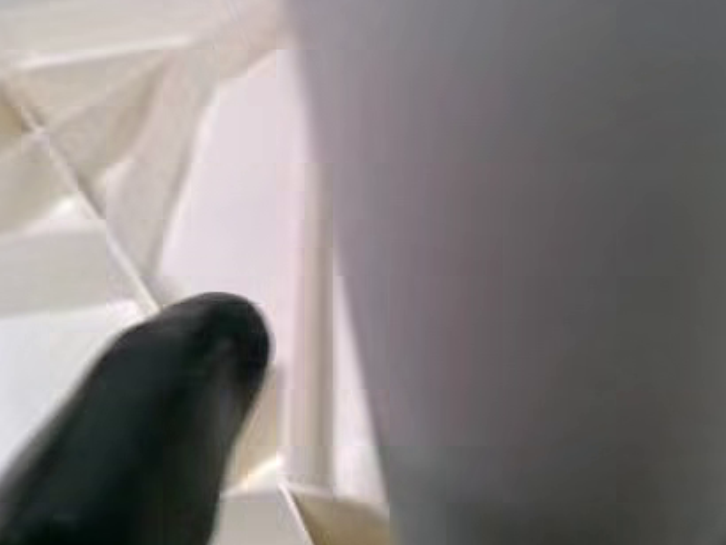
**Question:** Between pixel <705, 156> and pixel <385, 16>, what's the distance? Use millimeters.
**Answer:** I'd say 23 millimeters.

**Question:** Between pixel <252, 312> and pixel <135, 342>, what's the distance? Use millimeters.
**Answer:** I'd say 20 millimeters.

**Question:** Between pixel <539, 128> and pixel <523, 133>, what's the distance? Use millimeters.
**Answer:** I'd say 1 millimeter.

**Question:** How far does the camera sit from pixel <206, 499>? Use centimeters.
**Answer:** Approximately 7.3 centimeters.

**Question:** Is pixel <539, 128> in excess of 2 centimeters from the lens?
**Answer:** Yes

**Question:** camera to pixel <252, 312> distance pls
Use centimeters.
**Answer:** 9.6 centimeters.

